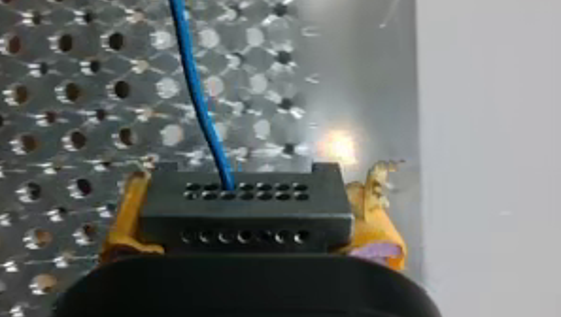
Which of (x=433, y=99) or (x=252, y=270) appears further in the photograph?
(x=433, y=99)

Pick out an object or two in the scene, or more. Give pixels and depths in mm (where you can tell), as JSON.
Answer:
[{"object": "blue cable", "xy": [189, 72]}, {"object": "black connector", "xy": [242, 204], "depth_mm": 112}]

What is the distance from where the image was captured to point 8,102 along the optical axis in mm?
223

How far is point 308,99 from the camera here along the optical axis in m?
0.25

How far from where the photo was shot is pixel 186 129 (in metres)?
0.24

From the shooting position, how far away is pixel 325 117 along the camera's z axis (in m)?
0.25

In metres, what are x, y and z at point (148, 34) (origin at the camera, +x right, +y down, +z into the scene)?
(-0.055, -0.051, 0.232)

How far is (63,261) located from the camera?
235mm

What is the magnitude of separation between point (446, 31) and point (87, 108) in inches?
6.38

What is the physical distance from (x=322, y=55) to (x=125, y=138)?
0.09 m

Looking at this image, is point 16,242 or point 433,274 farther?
point 433,274

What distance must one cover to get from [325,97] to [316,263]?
0.17m

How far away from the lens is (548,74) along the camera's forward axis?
0.28 meters

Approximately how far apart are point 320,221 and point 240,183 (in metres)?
0.02

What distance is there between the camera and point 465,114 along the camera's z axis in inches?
10.56

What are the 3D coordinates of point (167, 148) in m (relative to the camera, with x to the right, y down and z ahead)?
(-0.048, -0.004, 0.239)

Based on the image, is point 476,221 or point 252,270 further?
point 476,221

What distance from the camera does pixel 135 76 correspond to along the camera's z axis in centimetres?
23.3
